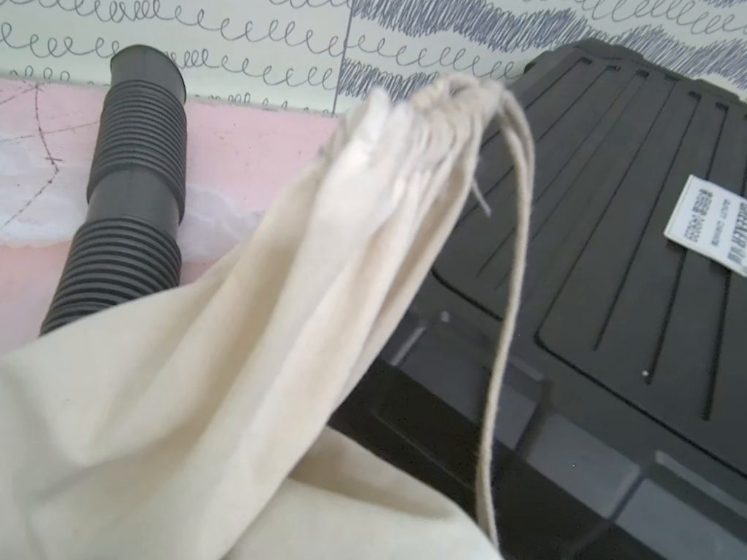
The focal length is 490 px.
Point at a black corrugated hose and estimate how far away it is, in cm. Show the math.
Pixel: (136, 189)
Opposite edges: (87, 188), (183, 213)
Size in the image = √((183 - 87)² + (213 - 188)²) = 99 px
Real size ≈ 4.3 cm
Depth = focal length × real size / size in the image = 490 × 4.3 / 99 = 21.3 cm
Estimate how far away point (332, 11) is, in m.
0.37
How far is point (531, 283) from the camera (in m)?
0.17
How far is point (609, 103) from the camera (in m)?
0.29
